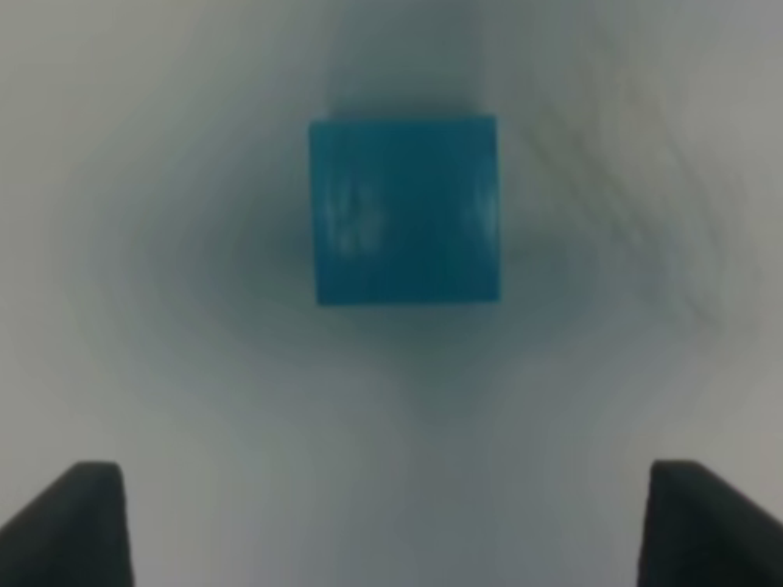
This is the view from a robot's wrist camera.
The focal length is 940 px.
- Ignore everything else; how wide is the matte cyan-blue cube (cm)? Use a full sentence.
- The estimated width of the matte cyan-blue cube is 4.0 cm.
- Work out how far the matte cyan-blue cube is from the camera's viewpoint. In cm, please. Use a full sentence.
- The estimated depth of the matte cyan-blue cube from the camera is 20.7 cm.
